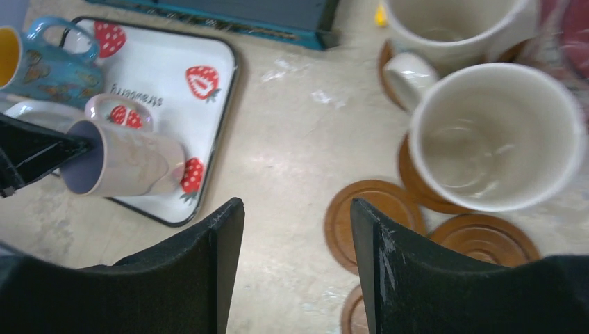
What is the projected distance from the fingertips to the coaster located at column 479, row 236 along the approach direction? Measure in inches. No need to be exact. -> 2 in
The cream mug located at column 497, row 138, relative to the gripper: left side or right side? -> Right
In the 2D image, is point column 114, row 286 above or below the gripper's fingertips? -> Below
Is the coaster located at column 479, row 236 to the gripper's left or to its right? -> Right
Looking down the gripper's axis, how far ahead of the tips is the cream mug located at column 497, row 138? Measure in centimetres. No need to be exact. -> 11 cm
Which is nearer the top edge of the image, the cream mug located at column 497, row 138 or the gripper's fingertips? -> The cream mug located at column 497, row 138
